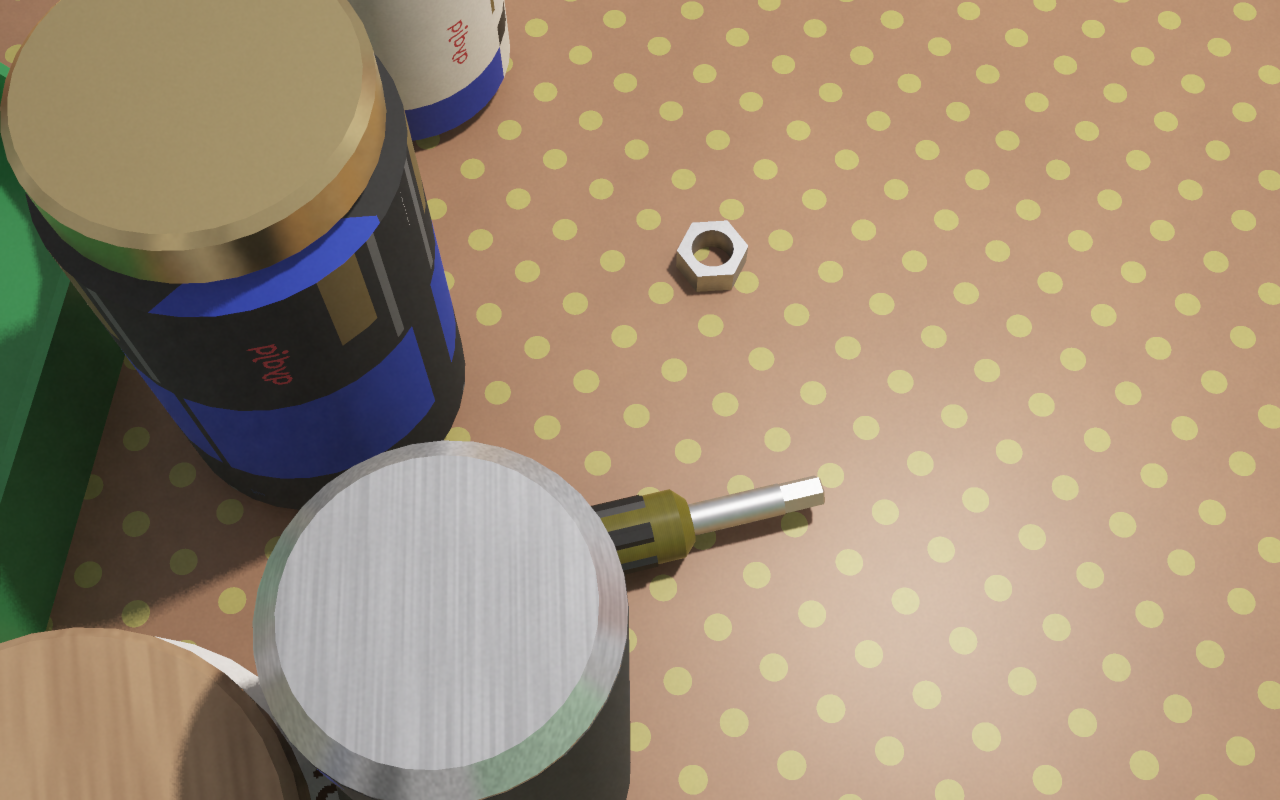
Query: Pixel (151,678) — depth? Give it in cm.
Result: 23 cm
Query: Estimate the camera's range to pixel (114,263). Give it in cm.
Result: 24 cm
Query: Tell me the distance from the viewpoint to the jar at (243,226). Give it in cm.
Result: 23 cm
